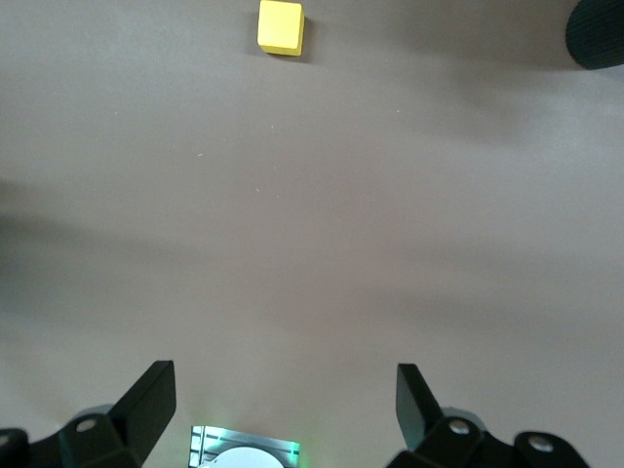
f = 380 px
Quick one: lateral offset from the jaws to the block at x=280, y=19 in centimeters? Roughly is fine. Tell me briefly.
Approximately 3 centimeters left.
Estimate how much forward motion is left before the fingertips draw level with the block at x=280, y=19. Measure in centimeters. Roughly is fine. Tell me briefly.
The block at x=280, y=19 is 32 centimeters ahead.
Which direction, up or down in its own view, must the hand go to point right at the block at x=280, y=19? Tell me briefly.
The answer is up.
